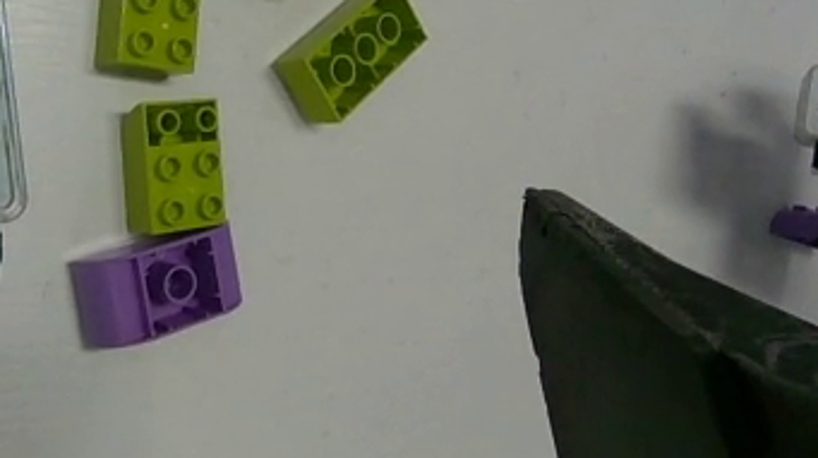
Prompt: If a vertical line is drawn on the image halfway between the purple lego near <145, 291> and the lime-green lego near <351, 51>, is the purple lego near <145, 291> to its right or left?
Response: left

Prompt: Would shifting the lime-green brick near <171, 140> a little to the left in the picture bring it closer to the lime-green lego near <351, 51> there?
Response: no

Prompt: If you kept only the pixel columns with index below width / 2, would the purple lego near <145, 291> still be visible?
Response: yes

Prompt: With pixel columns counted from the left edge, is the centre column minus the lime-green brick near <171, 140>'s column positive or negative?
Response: positive

